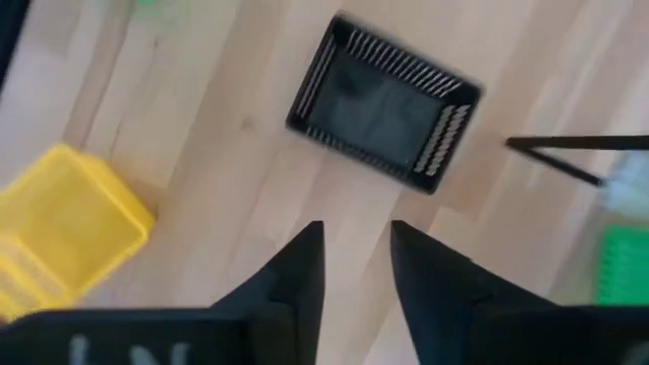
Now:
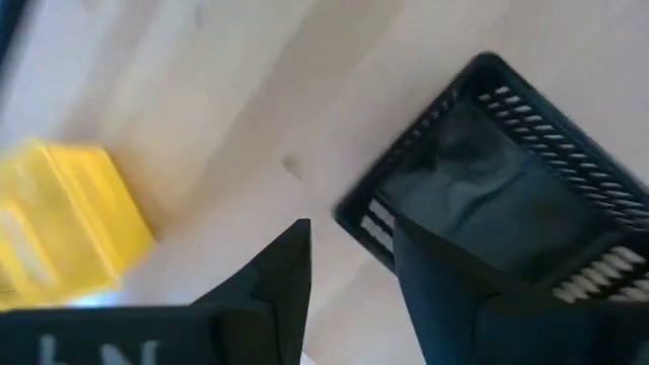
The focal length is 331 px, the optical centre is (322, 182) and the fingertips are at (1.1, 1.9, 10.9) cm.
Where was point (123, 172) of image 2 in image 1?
[117, 174]
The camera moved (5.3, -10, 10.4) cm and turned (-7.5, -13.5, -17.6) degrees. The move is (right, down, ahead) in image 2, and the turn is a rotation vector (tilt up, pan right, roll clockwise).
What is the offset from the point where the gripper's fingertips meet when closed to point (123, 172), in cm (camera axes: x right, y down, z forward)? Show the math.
In image 1: (117, 174)
Lens distortion: small
With the camera's turn undone = (117, 174) rotated by (7.5, 13.5, 17.6) degrees = (225, 88)
Disparity in x = 225 − 123 = 102 px
Pixels from centre = 225 − 322 = -97 px
Depth = (focal length × move right − pixels from centre × move ahead) ÷ disparity = (331 × 5.3 − (-97) × 10.4) ÷ 102 = (1754.3 − (-1008.8)) ÷ 102 = 2763.1 ÷ 102 = 27.1 cm
Right of the camera ≈ -16.5 cm
Down from the camera ≈ -0.8 cm
From the fingertips = (right, down, depth) − fingertips = (-16.5, -0.8, 27.1) − (1.1, 1.9, 10.9) = (-17.6, -2.7, 16.2) cm
Would closing now pinch that exact spot? no
